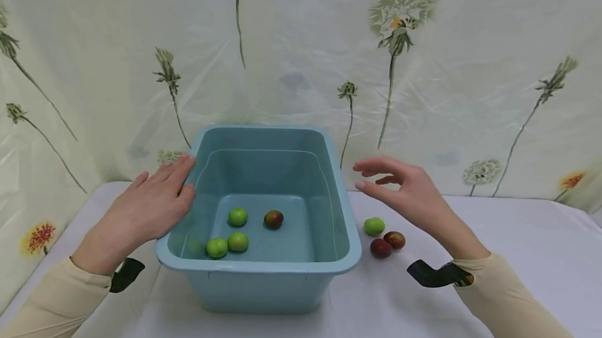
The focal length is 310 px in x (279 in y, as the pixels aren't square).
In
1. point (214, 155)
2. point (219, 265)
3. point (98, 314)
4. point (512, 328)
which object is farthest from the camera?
point (214, 155)

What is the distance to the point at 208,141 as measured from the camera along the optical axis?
0.51 metres

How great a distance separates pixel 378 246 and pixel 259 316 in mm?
232

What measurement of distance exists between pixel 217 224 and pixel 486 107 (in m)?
0.52

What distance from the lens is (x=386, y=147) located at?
1.955 feet

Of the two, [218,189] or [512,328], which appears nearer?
[512,328]

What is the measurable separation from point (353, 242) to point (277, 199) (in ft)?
0.97

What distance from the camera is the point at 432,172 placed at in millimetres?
649

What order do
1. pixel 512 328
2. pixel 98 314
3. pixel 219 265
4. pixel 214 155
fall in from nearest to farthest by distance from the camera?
pixel 219 265
pixel 512 328
pixel 98 314
pixel 214 155

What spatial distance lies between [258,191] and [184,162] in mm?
220

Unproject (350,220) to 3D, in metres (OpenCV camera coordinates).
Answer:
(0.060, 0.070, 0.379)

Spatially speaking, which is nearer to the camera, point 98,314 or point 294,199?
point 98,314

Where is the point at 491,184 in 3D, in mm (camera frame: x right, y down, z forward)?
(396, 37, 691)

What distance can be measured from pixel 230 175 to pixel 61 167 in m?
0.30

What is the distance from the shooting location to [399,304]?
466 millimetres

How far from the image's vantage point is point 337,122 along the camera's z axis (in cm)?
58.4

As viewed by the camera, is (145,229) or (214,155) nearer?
(145,229)

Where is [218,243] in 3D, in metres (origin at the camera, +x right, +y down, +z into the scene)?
(-0.134, 0.134, 0.487)

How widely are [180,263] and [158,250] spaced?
0.03 meters

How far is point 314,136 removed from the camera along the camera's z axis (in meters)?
0.56

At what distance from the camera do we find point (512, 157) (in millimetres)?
649

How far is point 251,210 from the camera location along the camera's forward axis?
1.958 ft

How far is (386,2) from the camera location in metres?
0.45
